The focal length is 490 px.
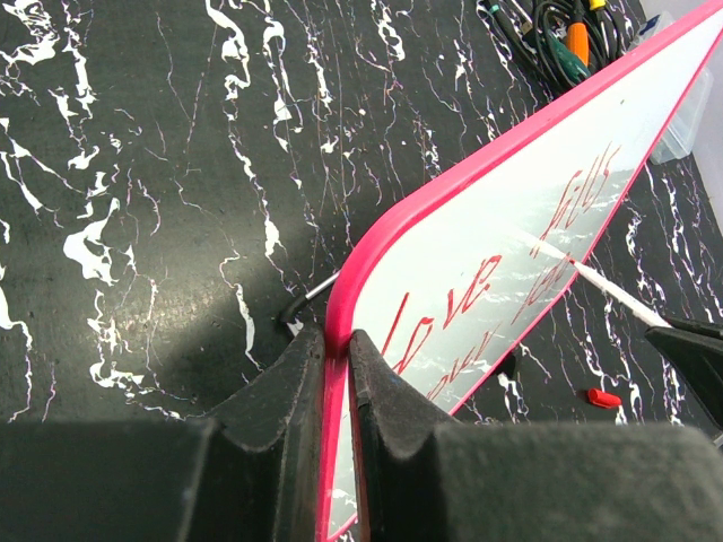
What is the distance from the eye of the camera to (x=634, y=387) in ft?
1.843

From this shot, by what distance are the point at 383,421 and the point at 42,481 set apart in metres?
0.054

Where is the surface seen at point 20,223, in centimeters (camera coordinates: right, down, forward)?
(-20.6, -2.9, 28.5)

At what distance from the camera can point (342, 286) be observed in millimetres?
127

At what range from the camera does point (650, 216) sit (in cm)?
66.0

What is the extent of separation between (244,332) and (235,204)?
0.311 ft

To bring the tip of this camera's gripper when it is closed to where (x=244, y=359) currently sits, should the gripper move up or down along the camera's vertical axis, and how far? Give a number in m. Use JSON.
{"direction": "down", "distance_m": 0.043}

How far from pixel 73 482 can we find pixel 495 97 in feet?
1.901

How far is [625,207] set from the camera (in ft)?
2.078

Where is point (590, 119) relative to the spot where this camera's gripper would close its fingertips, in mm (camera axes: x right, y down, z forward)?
(102, -81, 53)

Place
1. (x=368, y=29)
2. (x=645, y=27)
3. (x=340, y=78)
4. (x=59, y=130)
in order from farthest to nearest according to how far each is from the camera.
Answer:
(x=645, y=27), (x=368, y=29), (x=340, y=78), (x=59, y=130)

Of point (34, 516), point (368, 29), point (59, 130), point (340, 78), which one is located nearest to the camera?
point (34, 516)

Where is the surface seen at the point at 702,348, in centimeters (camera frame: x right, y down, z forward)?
(23.6, 5.4, 34.4)

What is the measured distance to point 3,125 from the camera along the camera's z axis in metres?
0.291

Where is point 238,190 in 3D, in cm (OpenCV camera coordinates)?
(-9.2, -6.0, 36.3)

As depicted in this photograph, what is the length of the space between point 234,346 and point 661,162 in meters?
0.641

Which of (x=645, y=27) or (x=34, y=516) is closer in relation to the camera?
(x=34, y=516)

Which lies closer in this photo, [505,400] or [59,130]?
[59,130]

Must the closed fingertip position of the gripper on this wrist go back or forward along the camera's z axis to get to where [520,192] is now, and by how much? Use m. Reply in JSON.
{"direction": "forward", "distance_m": 0.041}

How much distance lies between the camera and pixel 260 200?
1.216ft

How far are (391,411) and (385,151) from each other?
0.387 meters

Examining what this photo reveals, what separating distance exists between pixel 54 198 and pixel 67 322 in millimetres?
79

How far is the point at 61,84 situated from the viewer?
31.4cm

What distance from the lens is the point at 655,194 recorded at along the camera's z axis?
679 millimetres

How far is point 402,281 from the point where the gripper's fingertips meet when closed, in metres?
0.026

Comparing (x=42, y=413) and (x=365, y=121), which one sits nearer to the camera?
(x=42, y=413)

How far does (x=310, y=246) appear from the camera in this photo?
384 millimetres
